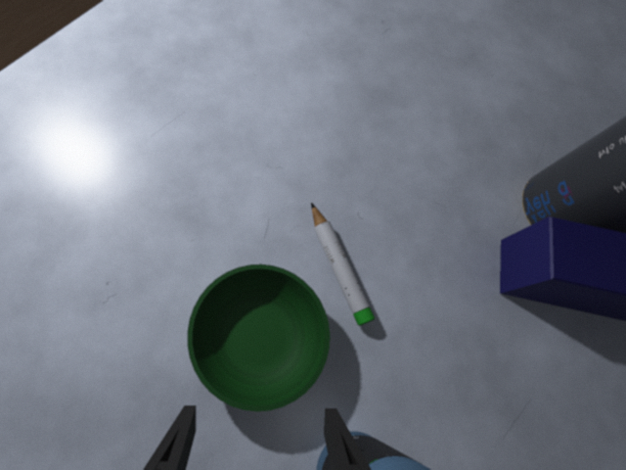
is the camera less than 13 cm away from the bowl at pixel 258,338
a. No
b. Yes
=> a. No
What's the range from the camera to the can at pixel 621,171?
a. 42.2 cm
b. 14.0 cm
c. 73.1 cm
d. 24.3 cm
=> d. 24.3 cm
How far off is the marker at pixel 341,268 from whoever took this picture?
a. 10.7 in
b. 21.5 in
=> a. 10.7 in
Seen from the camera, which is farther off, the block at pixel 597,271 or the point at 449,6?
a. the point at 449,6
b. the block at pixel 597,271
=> a. the point at 449,6
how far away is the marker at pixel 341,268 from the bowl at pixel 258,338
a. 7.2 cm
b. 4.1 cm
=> a. 7.2 cm
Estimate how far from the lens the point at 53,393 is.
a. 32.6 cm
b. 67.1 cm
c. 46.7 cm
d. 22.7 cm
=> d. 22.7 cm
